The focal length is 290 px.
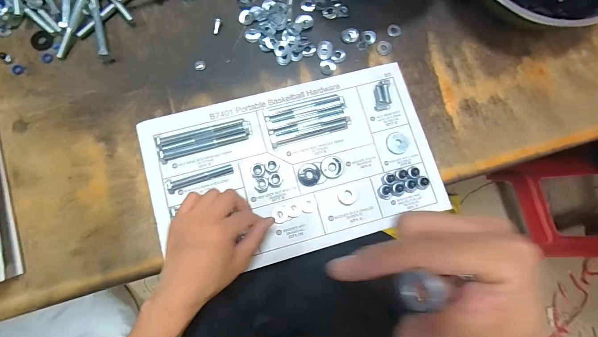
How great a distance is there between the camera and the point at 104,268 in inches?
14.29

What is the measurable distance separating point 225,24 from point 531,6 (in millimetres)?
458

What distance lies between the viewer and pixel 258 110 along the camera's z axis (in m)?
0.401

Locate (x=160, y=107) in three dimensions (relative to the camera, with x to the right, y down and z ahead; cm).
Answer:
(-19.4, -8.6, 40.0)

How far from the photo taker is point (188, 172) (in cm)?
38.5

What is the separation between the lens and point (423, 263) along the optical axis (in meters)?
0.128

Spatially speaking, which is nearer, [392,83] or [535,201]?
[392,83]

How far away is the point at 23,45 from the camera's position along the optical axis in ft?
1.338

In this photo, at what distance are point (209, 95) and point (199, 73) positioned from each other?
1.37 inches

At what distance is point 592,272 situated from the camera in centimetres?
114.3

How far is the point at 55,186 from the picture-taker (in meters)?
0.377

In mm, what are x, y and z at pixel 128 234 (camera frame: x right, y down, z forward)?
(-221, 85, 370)

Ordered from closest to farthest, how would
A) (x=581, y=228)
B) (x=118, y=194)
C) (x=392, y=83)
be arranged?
(x=118, y=194) < (x=392, y=83) < (x=581, y=228)

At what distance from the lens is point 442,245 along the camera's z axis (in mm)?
132

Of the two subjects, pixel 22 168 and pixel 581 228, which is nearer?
pixel 22 168

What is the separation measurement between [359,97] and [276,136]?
132 mm

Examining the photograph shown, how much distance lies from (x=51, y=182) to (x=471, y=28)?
63.9 cm

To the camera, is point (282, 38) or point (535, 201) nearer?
point (282, 38)

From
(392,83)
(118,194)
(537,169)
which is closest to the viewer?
(118,194)

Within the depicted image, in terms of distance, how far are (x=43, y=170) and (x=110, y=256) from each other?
0.150 metres

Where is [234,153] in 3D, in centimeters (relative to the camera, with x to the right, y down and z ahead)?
(-8.7, -2.0, 39.0)

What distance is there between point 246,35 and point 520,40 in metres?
0.413

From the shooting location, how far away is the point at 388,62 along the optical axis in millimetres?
425
